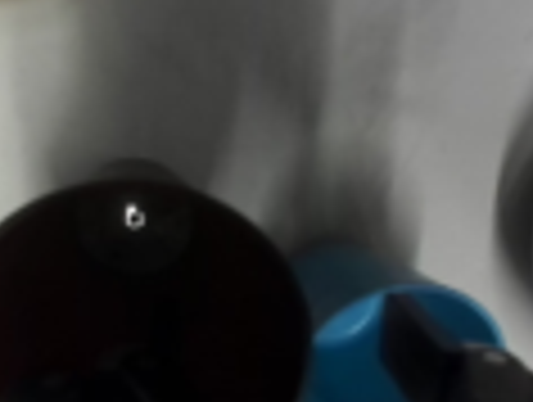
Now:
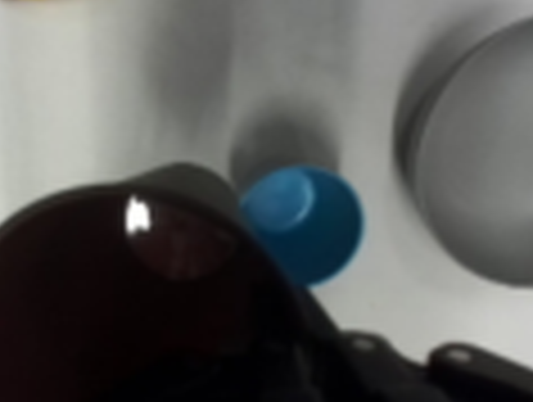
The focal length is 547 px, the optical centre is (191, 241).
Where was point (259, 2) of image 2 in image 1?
[303, 3]
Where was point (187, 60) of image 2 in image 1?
[189, 95]
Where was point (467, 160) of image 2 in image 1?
out of view
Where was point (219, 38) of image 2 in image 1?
[239, 60]
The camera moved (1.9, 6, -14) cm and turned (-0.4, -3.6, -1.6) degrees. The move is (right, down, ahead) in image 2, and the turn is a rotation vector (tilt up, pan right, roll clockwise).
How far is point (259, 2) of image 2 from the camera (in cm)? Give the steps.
Match in image 1: (303, 3)
Lens distortion: small
Corrected for the turn = (303, 3) rotated by (0.4, 3.6, 1.6) degrees = (347, -2)
Shift in x = 347 − 259 = 88 px
Pixels from centre = 347 − 191 = 156 px
Depth = (focal length × move right − pixels from centre × move ahead) ÷ shift = (547 × 1.9 − 156 × (-14)) ÷ 88 = (1039.3 − (-2184)) ÷ 88 = 3223.3 ÷ 88 = 36.6 cm
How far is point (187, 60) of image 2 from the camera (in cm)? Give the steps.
Match in image 1: (189, 95)
Lens distortion: small
Corrected for the turn = (189, 95) rotated by (0.4, 3.6, 1.6) degrees = (228, 91)
Shift in x = 228 − 187 = 41 px
Pixels from centre = 228 − 191 = 37 px
Depth = (focal length × move right − pixels from centre × move ahead) ÷ shift = (547 × 1.9 − 37 × (-14)) ÷ 41 = (1039.3 − (-518)) ÷ 41 = 1557.3 ÷ 41 = 38.0 cm
